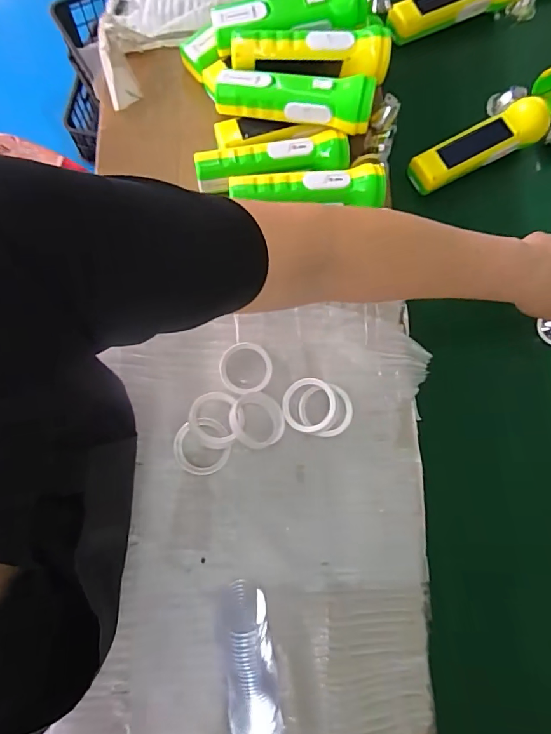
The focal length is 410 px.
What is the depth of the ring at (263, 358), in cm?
42.0
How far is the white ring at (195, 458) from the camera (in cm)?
40.3
